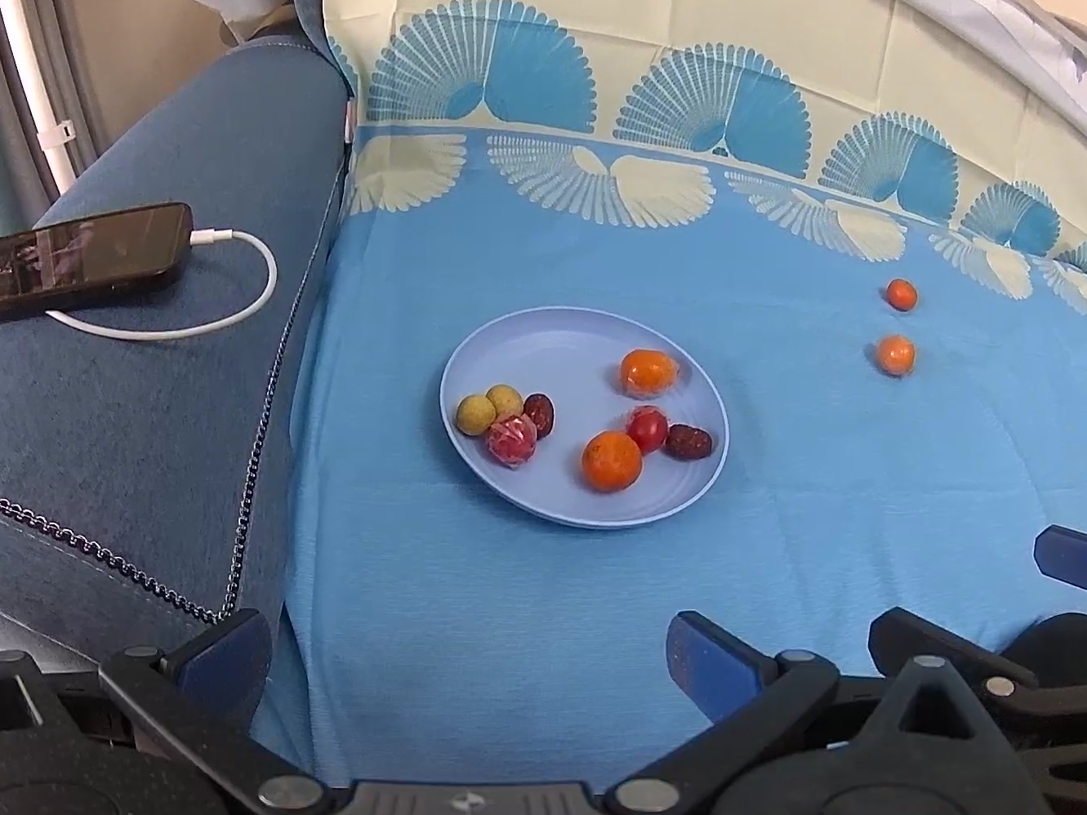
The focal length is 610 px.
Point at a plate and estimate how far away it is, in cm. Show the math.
Position in the image: (563, 352)
Edges: (444, 371), (722, 464)
Apparent span = sqrt((722 - 444)**2 + (464 - 371)**2) = 293 px
Real span ~ 19.9 cm
Depth = focal length * real span / apparent span = 610 * 19.9 / 293 = 41.4 cm
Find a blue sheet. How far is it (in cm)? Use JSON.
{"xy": [478, 639], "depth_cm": 32.3}
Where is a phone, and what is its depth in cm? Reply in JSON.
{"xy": [96, 260], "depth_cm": 25.0}
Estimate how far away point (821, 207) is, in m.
0.649
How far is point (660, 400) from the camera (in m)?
0.433
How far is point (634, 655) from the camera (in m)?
0.320
